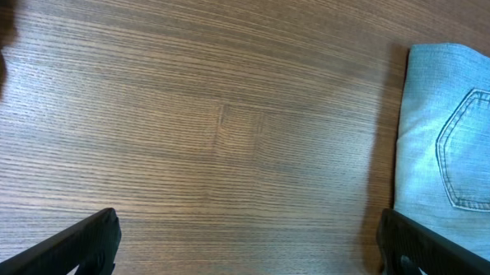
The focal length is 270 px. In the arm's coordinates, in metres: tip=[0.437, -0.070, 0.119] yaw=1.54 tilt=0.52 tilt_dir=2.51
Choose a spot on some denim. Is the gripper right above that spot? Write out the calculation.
Denim: pixel (454, 171)
Where the gripper would land: (200, 163)
Gap right in the image ≈ 0.275 m
Gap up in the image ≈ -0.022 m
Image right, in the arm's axes = (cos(yaw), sin(yaw)) = (cos(1.54), sin(1.54)) = (0.031, 1.000)
Image up, in the arm's axes = (-sin(yaw), cos(yaw)) = (-1.000, 0.031)
Move = gap right × image right + gap up × image up = 0.275 × (0.031, 1.000) + (-0.022) × (-1.000, 0.031) = (0.031, 0.274) m
Goal = tip + move = (0.437, -0.070) + (0.031, 0.274) = (0.468, 0.204) m
Length of the move = √(0.031² + 0.274²) = 0.276 m
Lined up (within 0.02 m)? 0.276 ≥ 0.02, so no
